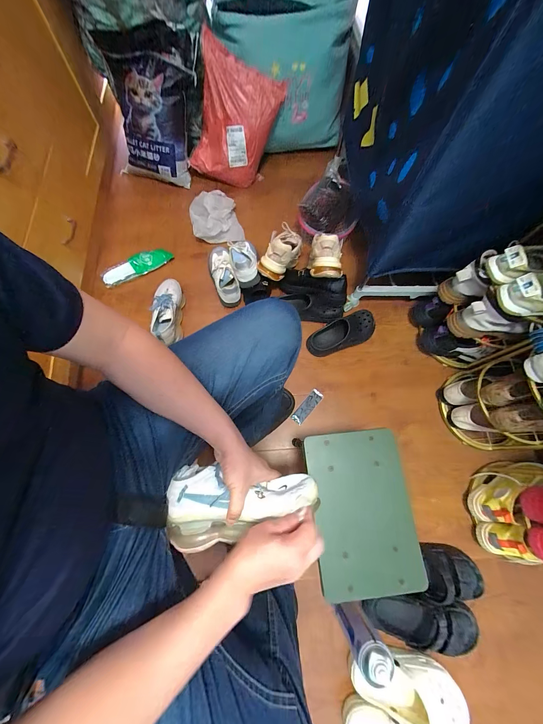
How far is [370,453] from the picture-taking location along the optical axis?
584 millimetres

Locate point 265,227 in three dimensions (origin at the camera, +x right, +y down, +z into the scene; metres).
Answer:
(-0.027, -0.639, 1.274)

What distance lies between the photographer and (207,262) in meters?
1.038

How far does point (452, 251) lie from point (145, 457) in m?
0.907

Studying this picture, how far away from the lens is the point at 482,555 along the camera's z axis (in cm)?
74.3

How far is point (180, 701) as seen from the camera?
312 mm

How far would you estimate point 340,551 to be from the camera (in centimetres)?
53.0

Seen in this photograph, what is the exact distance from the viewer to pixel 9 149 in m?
0.641

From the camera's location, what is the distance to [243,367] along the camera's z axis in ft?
1.423

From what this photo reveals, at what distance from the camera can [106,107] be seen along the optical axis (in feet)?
3.613

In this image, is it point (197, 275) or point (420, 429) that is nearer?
point (420, 429)

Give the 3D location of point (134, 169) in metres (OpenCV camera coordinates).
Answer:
(-0.574, -0.803, 1.117)

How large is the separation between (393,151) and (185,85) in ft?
2.358

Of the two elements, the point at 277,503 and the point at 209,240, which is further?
the point at 209,240

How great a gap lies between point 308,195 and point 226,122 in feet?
1.458

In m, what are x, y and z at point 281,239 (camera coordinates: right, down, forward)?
(0.032, -0.402, 0.877)

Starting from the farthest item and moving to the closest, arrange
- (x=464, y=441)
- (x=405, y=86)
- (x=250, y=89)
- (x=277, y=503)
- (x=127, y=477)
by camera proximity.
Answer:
(x=250, y=89) → (x=464, y=441) → (x=405, y=86) → (x=277, y=503) → (x=127, y=477)

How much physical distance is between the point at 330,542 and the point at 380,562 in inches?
3.84

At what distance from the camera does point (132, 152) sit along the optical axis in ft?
3.487

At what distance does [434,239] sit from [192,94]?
106.1cm

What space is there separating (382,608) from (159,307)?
1.045 meters

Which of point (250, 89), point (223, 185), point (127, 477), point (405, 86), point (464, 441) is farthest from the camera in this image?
point (223, 185)

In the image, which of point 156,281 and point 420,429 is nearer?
point 420,429
